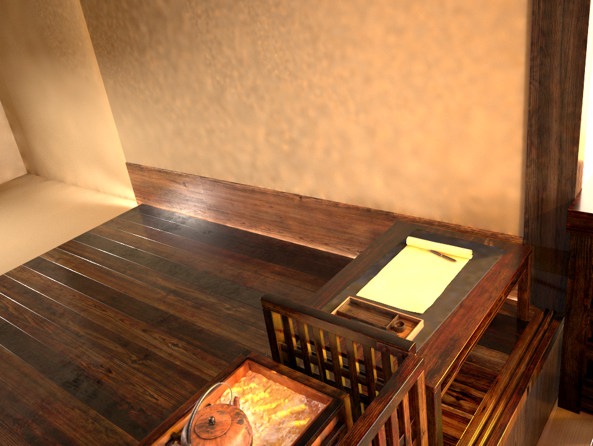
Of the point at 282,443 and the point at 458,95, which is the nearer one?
the point at 282,443

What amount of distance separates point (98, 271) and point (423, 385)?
89.7 inches

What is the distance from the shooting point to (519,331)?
88.4 inches

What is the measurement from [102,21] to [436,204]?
7.88 feet

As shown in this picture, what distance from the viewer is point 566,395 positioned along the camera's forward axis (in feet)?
7.80

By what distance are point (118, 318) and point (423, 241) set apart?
155cm

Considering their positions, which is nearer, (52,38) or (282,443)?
(282,443)

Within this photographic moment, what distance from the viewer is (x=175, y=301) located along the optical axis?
2.81 meters

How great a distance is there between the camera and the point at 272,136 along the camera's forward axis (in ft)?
9.64

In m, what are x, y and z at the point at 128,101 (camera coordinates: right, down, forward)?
(-1.11, -0.81, 3.62)

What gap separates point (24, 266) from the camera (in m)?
3.41

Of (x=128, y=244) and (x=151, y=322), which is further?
(x=128, y=244)

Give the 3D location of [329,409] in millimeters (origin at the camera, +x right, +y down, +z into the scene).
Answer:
(98, 545, 1620)

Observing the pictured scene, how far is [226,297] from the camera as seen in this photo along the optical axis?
2.78m

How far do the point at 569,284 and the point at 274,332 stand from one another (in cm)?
118

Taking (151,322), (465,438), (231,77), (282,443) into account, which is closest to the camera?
(282,443)

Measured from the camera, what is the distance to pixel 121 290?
2.98 meters

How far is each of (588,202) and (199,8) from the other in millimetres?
2086

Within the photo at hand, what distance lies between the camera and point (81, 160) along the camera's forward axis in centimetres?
447

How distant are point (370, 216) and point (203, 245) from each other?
43.6 inches

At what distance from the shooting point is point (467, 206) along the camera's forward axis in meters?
2.39

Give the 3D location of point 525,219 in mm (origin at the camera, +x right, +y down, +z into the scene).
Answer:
(932, -14, 2231)

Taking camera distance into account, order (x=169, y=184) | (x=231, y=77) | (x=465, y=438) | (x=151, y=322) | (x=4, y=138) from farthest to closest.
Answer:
(x=4, y=138) > (x=169, y=184) > (x=231, y=77) > (x=151, y=322) > (x=465, y=438)
